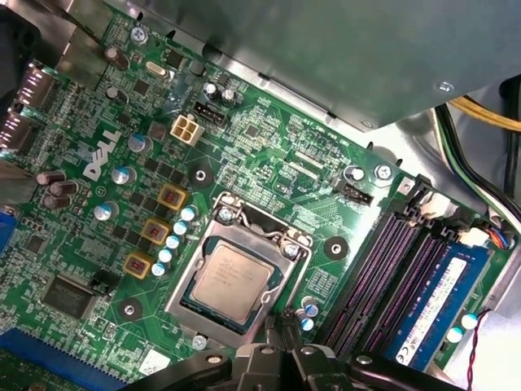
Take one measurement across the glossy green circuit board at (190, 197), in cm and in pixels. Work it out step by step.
True size ~ 15.8 cm
Opposite edges: (97, 367), (251, 86)
Size in pixels = sqrt((251 - 97)**2 + (367 - 86)**2) = 320 px
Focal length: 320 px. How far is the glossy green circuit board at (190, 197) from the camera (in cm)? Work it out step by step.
Depth = focal length * true size / size in pixels = 320 * 15.8 / 320 = 15.8 cm
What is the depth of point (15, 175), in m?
0.138
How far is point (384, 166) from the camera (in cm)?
15.6
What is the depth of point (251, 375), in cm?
8.6
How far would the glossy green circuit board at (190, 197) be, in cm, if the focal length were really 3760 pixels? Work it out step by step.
Depth = focal length * true size / size in pixels = 3760 * 15.8 / 320 = 185.7 cm
